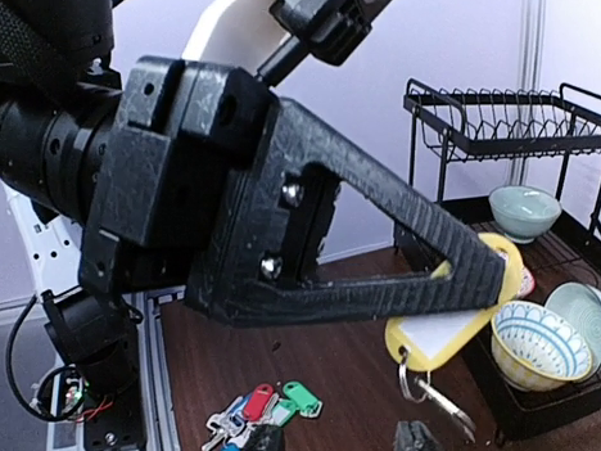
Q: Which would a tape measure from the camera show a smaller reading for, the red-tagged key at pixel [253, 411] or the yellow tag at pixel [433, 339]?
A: The yellow tag.
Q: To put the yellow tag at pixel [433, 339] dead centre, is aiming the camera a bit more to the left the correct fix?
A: No.
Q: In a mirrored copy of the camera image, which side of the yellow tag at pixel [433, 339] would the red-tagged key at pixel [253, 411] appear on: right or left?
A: Right.
